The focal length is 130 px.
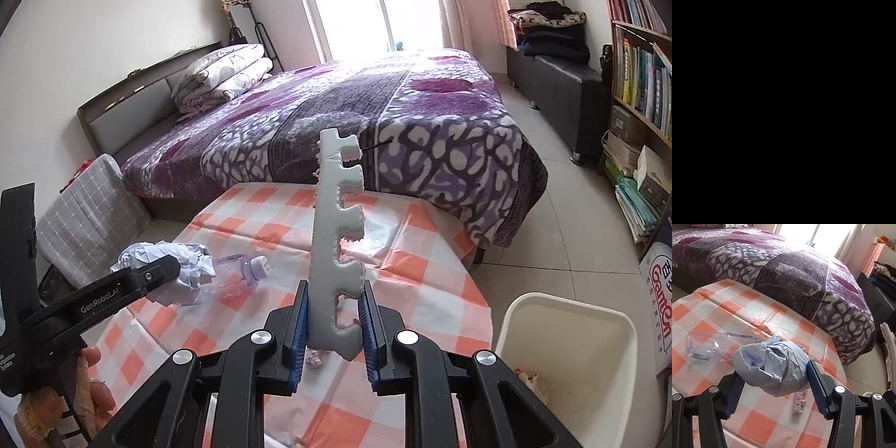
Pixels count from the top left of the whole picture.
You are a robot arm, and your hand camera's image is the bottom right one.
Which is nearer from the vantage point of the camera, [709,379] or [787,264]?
[709,379]

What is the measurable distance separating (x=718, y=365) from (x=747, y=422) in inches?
5.26

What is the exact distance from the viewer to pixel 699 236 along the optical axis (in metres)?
0.61

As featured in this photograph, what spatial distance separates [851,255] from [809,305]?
7.060ft

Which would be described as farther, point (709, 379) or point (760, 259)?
point (760, 259)

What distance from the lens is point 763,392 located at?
10.12 inches

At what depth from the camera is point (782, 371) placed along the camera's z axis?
10.5 centimetres

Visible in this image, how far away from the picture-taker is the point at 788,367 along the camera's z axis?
0.11 m

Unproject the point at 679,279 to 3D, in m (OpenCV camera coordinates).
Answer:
(-0.686, -0.371, 0.618)

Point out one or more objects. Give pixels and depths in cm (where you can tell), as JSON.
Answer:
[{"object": "checked bench", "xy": [672, 361], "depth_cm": 21.2}, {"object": "clear bottle", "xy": [715, 345]}, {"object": "crumpled blue wad", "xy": [771, 365], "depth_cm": 10.3}]

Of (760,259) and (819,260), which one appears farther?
(819,260)

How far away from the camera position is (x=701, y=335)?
28.2 centimetres

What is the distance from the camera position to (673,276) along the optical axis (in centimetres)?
62.3

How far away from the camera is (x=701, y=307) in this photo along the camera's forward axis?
1.079ft

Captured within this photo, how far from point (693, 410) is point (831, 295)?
1.730ft

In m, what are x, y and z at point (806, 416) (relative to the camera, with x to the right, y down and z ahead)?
(0.050, 0.174, 0.248)

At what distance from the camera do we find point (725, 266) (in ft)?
1.58

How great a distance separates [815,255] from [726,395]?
125.1 cm
